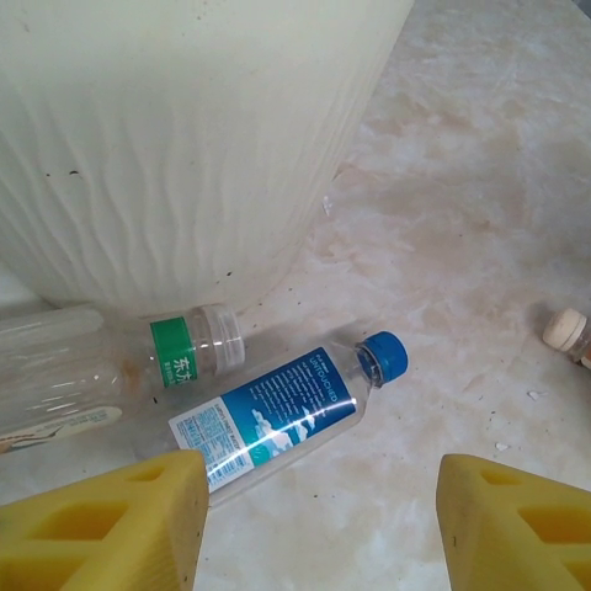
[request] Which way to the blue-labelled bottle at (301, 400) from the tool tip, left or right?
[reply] Left, judging by the image.
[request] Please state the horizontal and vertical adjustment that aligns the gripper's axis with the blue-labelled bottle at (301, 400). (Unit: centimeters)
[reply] Move the gripper 1.1 cm left and 8.6 cm down.
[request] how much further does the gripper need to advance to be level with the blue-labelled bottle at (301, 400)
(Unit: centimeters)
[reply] Roughly 13.5 cm ahead of the tips.
